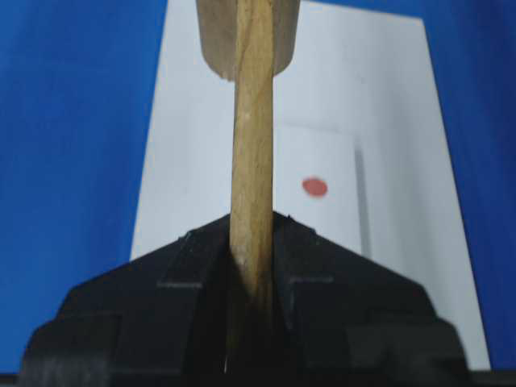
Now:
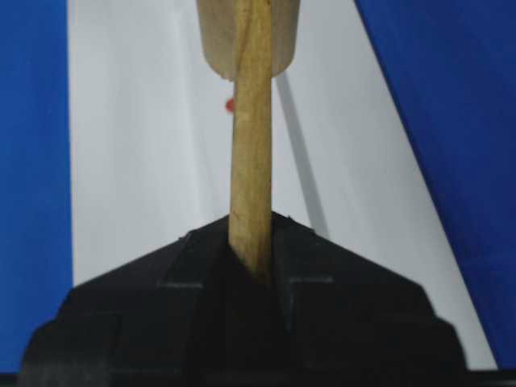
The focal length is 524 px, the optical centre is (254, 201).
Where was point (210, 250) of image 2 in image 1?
on the gripper
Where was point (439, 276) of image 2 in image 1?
out of view
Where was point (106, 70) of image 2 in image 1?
[177, 183]
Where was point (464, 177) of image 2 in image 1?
out of view
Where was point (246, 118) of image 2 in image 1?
moved
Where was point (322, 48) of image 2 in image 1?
[409, 207]
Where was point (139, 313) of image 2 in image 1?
on the gripper
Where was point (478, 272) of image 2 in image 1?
out of view
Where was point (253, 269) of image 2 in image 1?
moved
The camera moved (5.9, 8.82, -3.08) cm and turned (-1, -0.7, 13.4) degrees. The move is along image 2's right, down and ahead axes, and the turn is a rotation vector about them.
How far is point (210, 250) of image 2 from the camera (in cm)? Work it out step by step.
Same point in image 1: it moves with the camera, so can't triangulate
Estimated depth ≈ 10.6 cm
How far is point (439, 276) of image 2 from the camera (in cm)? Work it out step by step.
Same point in image 1: out of view, so can't triangulate
Estimated depth ≈ 31.3 cm
